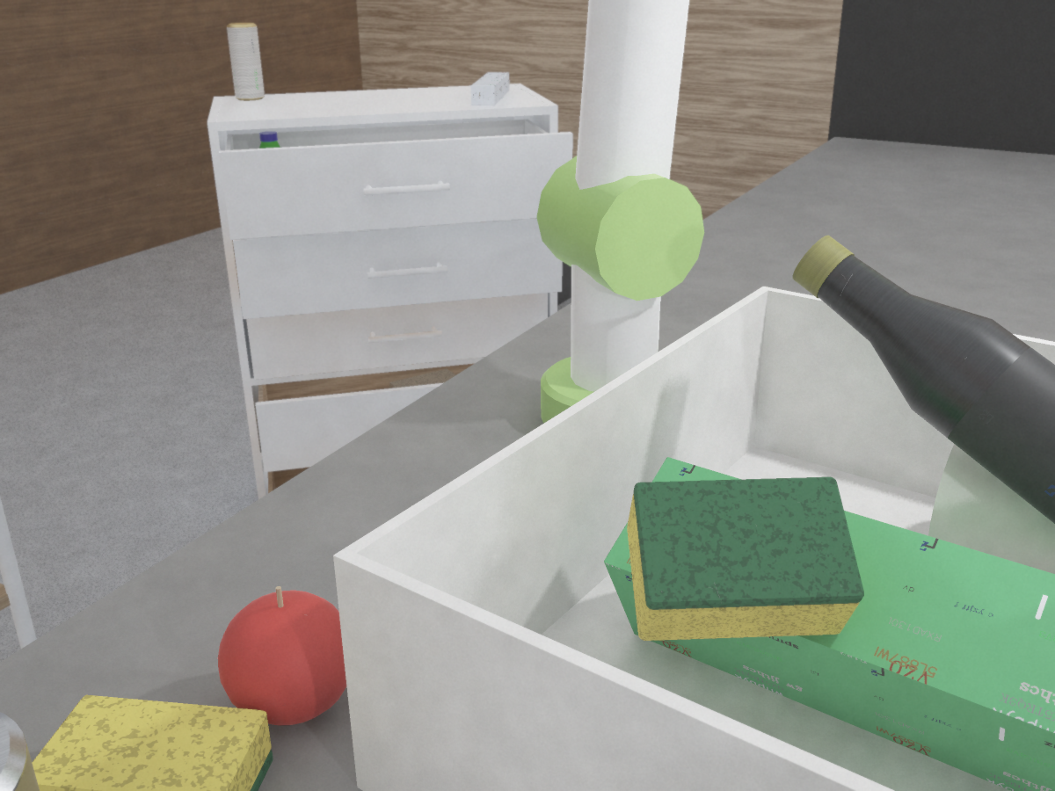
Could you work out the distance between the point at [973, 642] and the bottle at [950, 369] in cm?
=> about 14.4cm
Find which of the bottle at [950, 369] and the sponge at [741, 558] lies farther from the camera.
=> the bottle
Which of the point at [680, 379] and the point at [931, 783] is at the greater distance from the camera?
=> the point at [680, 379]
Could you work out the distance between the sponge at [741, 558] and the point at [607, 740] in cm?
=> about 10.4cm
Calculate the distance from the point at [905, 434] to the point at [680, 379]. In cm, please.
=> about 16.8cm
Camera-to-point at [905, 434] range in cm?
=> about 66.4cm
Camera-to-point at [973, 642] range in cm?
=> about 41.6cm
